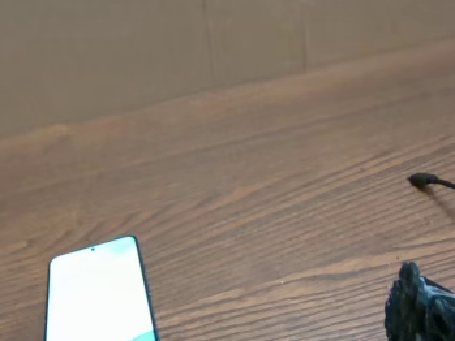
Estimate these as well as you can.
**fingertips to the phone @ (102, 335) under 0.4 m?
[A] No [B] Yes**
[B]

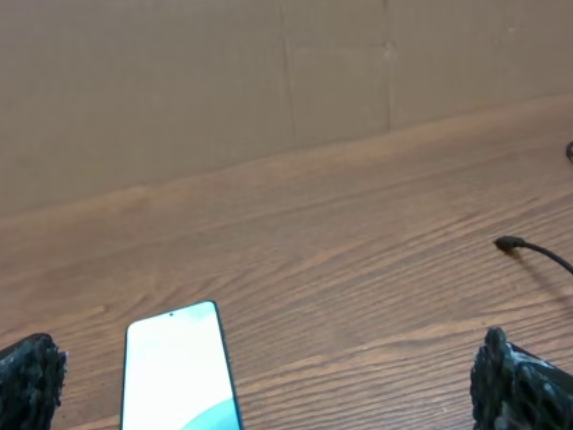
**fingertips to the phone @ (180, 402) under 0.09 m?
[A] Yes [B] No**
[B]

